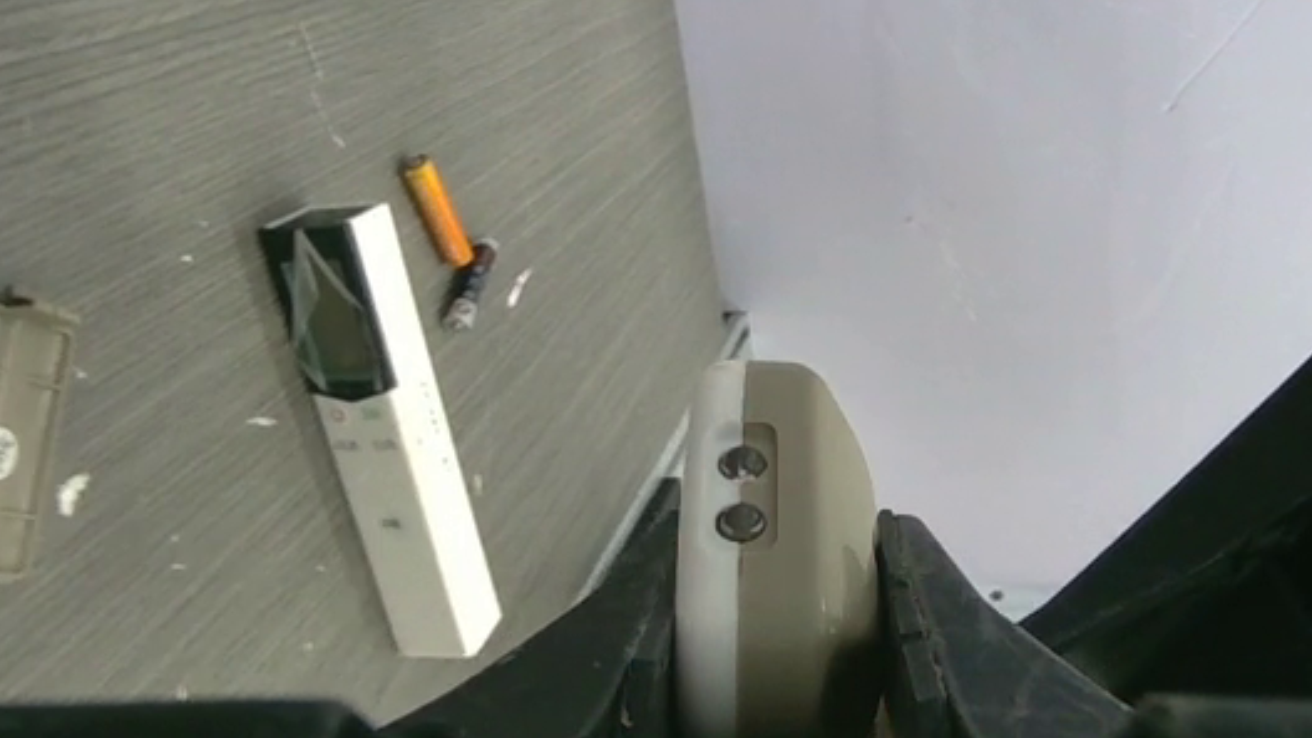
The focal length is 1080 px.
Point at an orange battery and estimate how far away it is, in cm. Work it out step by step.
Pixel: (423, 182)
Edge pixels: (412, 158), (461, 264)
Span in pixels = √((461 − 412)² + (264 − 158)²) = 117 px
True span ≈ 4.3 cm
Depth = focal length × true span ÷ span in pixels = 1080 × 4.3 ÷ 117 = 39.7 cm
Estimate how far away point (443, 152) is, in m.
0.401
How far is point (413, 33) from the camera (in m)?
0.382
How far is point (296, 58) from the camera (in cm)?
32.0
